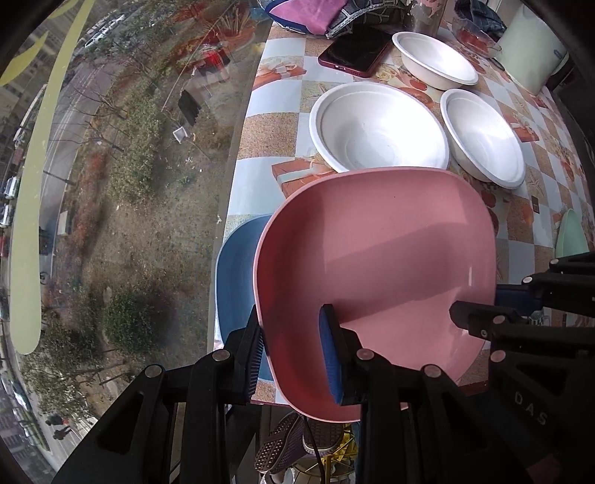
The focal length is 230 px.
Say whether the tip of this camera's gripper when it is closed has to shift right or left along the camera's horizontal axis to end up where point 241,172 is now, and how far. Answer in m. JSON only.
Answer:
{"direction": "left", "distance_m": 0.048}

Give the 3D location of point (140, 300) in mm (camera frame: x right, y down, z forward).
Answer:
(-894, 274, 1117)

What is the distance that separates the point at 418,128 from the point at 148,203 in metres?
1.440

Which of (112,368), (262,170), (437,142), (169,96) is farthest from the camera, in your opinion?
(169,96)

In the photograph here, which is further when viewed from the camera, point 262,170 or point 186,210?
point 186,210

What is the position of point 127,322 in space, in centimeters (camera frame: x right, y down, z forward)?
(-102.6, 42.7, 111.3)

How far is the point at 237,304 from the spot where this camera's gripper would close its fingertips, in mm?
61

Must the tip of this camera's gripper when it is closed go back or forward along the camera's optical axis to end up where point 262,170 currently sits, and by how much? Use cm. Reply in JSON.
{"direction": "forward", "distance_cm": 7.4}

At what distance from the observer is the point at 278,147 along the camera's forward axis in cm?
20.6

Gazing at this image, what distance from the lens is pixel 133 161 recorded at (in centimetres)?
127.5

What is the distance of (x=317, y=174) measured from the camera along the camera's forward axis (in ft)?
0.651

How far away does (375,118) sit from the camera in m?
0.194

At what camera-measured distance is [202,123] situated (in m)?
1.226

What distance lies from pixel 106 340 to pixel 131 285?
522 mm

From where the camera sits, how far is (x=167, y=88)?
137.2 centimetres

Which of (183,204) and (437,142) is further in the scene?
(183,204)

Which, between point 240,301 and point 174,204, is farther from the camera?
point 174,204

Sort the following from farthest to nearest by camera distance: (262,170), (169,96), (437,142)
(169,96) → (262,170) → (437,142)

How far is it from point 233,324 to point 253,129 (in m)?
0.189

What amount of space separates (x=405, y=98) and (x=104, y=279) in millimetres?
1762

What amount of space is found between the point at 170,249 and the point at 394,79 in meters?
1.226

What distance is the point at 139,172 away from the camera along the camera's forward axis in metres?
1.243

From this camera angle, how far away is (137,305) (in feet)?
3.658

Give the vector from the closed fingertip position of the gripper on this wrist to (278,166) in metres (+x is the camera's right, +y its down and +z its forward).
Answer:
(-0.013, -0.116, 0.073)

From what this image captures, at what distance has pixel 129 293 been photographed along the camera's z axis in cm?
113.3

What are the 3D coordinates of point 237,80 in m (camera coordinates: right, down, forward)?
(-0.390, -1.230, 1.254)

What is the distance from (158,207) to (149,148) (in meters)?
0.534
